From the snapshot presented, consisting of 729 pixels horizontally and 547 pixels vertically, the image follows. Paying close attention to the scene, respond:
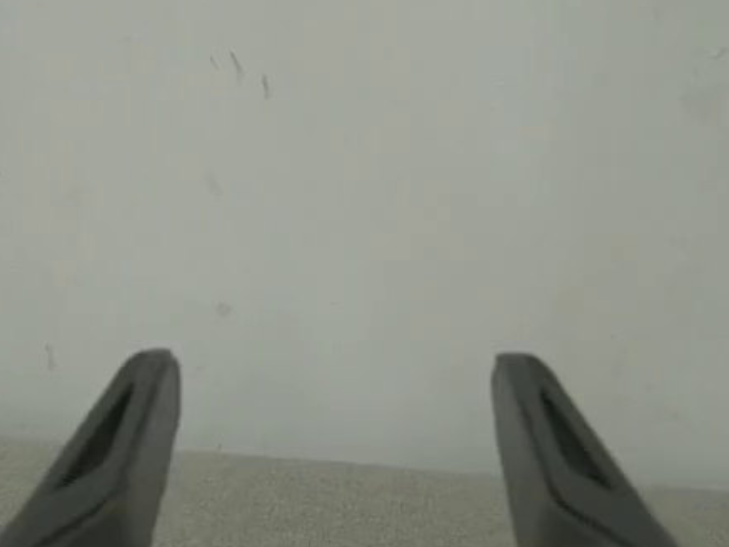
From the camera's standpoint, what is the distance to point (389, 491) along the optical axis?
0.444 m

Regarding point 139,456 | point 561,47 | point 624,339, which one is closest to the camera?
point 139,456

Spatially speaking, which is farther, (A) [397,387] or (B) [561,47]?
(A) [397,387]

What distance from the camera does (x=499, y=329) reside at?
22.08 inches

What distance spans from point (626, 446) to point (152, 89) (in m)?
0.407

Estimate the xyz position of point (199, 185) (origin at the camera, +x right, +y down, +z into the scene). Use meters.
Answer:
(-0.108, -0.056, 0.530)

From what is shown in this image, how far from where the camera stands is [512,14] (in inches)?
18.93

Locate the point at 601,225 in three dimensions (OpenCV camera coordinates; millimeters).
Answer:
(151, -30, 528)

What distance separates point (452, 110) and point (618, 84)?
99 mm

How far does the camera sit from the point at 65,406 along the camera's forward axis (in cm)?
60.1

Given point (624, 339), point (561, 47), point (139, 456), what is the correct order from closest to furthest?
1. point (139, 456)
2. point (561, 47)
3. point (624, 339)

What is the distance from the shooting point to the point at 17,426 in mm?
610

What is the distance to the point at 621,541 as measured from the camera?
0.075m

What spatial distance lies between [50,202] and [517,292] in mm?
317

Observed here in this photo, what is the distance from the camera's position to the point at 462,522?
421 mm

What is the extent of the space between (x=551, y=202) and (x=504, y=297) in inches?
2.81

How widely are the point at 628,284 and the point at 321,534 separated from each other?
27.0 cm

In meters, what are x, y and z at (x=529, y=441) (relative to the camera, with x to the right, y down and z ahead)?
(0.018, 0.018, 0.089)

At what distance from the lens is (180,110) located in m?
0.512

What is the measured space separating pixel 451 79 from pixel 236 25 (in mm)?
133

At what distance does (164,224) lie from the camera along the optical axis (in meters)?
0.542

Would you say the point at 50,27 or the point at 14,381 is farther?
the point at 14,381

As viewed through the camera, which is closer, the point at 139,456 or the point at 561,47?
the point at 139,456
